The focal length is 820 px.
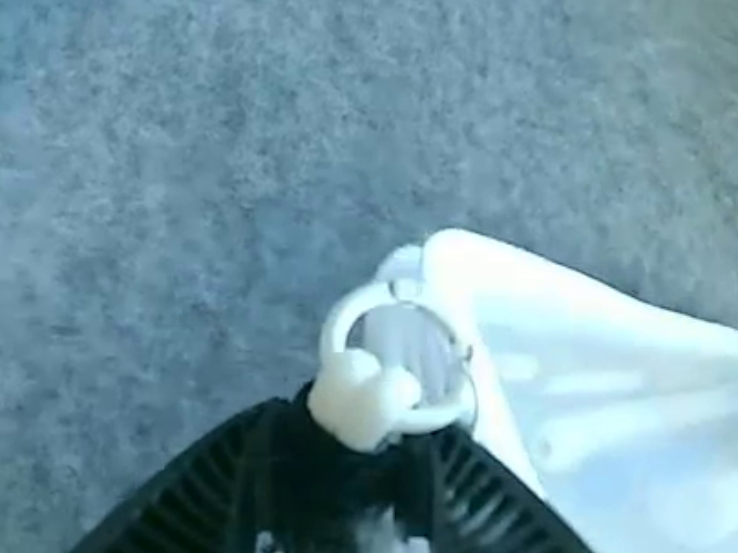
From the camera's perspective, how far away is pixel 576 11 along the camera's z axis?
31.5 centimetres

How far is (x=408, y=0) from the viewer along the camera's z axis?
0.27 meters

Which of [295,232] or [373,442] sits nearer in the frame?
[373,442]

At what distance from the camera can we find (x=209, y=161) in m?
0.22

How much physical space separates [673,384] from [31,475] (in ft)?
0.64

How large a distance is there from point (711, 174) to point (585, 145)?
0.217 feet

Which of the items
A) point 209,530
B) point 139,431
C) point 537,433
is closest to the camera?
point 209,530

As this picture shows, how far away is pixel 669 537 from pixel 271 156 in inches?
6.59

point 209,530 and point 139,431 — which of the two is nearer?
point 209,530

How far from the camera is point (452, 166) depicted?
26.1 cm

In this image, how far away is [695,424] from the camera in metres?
0.27

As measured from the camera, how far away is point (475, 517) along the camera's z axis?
9.9 cm

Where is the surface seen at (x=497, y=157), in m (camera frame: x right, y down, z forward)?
(0.043, -0.039, 0.272)

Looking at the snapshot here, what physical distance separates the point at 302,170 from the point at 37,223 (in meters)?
0.07

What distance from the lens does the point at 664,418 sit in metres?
0.27

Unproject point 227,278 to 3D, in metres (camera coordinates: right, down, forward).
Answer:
(-0.036, 0.000, 0.213)

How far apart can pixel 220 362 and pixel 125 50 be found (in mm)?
87

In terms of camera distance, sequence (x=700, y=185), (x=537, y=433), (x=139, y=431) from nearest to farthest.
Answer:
(x=139, y=431) < (x=537, y=433) < (x=700, y=185)

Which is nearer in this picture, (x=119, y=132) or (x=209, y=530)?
(x=209, y=530)

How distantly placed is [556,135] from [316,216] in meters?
0.10

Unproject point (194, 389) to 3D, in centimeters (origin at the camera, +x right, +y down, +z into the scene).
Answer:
(-4.2, 2.7, 20.0)

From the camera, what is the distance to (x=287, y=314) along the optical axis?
21.8 centimetres

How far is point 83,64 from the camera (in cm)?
21.3
